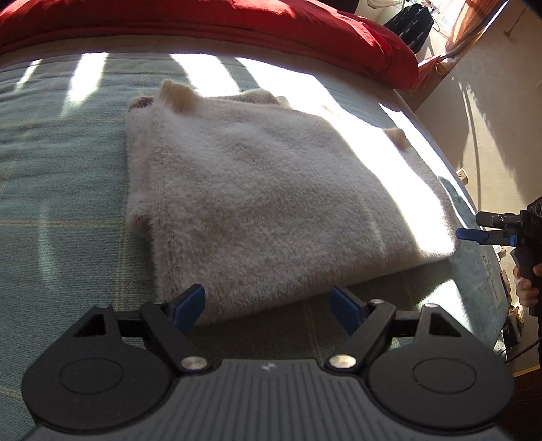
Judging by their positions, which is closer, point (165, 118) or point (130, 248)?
point (130, 248)

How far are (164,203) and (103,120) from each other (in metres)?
0.18

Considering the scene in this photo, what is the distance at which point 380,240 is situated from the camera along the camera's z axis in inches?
9.57

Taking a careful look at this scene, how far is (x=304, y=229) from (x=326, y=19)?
71.8 cm

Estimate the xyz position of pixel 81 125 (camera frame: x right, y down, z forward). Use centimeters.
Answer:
(-22.9, -12.6, 22.6)

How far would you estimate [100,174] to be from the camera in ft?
0.68

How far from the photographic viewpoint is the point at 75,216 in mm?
177

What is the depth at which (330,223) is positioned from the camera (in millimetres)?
231

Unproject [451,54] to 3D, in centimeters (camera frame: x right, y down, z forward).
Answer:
(140.0, -133.6, 118.3)

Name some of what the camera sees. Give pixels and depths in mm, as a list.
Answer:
- green bedspread (61, 189): 181 mm
- fuzzy white sweater (264, 189): 230 mm
- red duvet (210, 24): 440 mm

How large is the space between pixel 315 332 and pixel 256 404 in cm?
16.8

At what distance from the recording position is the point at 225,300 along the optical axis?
0.558 ft

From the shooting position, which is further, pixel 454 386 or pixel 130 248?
pixel 130 248

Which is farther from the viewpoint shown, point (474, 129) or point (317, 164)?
point (474, 129)

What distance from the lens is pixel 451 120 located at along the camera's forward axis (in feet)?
4.52

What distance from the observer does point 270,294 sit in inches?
7.27

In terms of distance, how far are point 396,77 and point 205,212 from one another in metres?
0.93

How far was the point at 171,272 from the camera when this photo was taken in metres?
0.17
